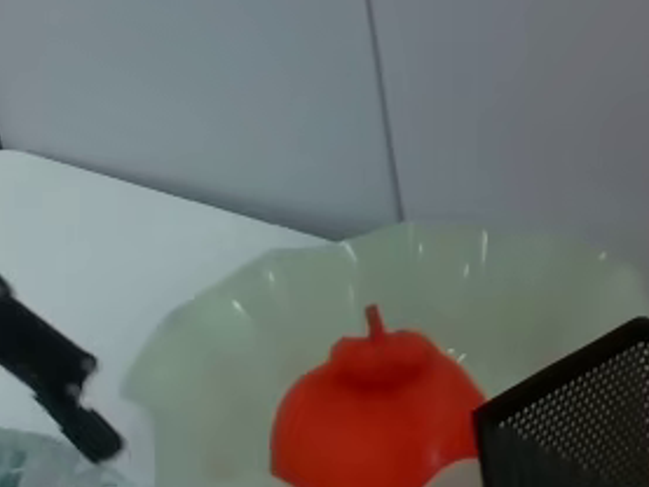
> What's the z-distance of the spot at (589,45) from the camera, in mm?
About 633 mm.
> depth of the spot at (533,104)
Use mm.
About 671 mm.
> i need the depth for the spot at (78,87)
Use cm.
About 94.8 cm.
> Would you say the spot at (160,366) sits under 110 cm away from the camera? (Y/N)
Y.
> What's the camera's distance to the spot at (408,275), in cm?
About 66.5 cm.
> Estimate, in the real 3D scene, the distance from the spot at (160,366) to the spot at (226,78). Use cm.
About 28.6 cm.
